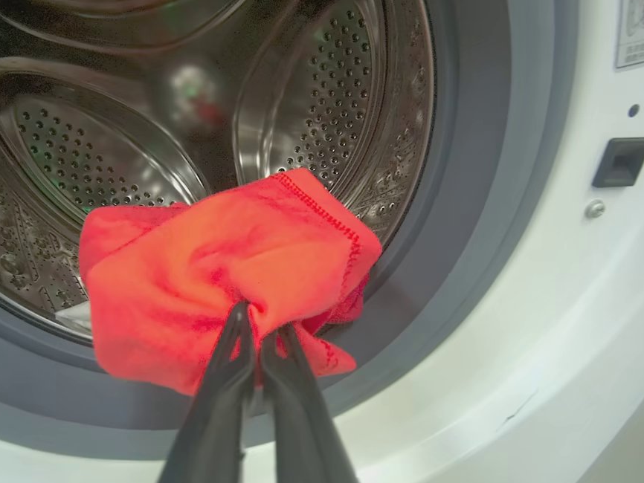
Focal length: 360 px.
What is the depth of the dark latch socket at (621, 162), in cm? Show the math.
Real span ≈ 2.0 cm
Opposite edges: (612, 187), (632, 137)
Span in pixels = √((632 − 612)² + (187 − 137)²) = 54 px
Depth = focal length × real span / span in pixels = 360 × 2.0 / 54 = 13.3 cm
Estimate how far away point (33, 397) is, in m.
0.195
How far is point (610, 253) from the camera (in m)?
0.158
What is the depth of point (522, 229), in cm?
14.8
